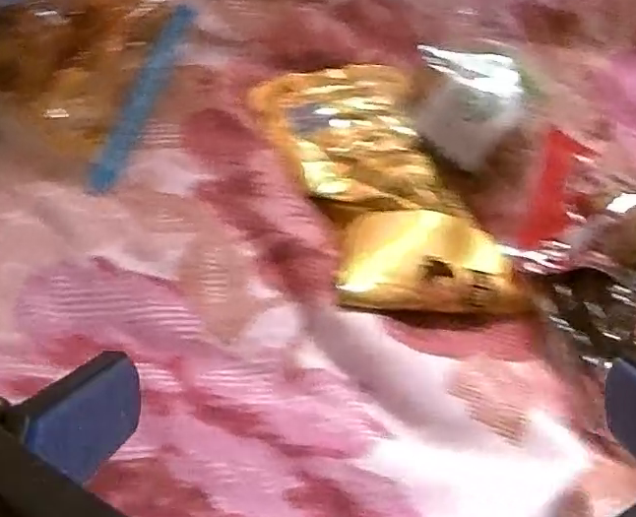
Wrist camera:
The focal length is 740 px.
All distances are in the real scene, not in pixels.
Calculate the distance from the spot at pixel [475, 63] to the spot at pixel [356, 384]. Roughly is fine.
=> 0.11 m
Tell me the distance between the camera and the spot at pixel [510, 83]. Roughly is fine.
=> 0.23 m
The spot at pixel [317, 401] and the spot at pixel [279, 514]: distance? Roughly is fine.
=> 0.03 m
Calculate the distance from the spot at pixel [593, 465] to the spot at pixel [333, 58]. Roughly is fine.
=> 0.16 m
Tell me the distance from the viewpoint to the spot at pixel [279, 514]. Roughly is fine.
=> 0.16 m
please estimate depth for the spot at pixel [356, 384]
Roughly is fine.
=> 0.19 m
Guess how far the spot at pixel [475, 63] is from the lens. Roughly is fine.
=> 0.23 m
